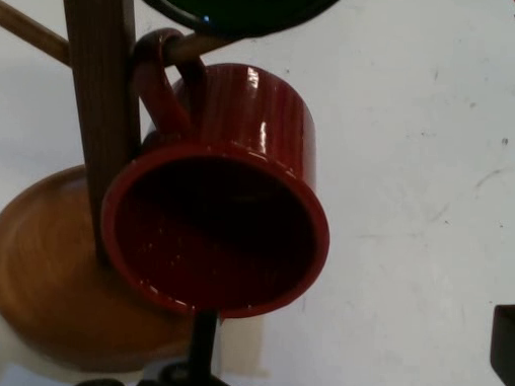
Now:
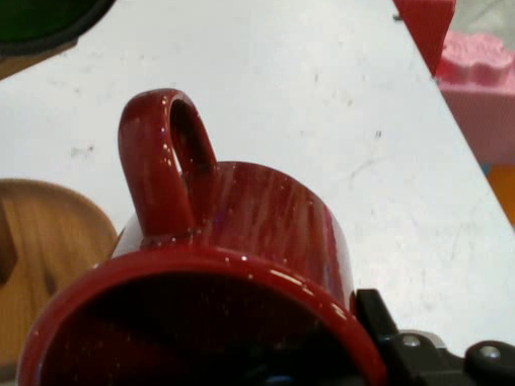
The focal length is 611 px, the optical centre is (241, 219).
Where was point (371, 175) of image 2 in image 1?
[498, 186]
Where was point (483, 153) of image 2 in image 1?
out of view
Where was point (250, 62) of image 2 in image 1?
[366, 55]
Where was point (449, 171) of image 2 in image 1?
out of view
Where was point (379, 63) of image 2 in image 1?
[502, 65]
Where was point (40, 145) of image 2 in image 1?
hidden
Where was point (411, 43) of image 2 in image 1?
out of view
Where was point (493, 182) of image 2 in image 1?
out of view
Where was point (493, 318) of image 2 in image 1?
out of view
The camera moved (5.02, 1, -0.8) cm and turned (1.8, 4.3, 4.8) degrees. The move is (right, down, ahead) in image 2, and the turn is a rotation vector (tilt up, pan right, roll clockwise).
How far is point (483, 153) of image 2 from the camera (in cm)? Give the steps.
Match in image 1: out of view, so can't triangulate
Depth ≈ 113.9 cm
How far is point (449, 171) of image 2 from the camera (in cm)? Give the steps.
Match in image 1: out of view, so can't triangulate
Depth ≈ 47.2 cm
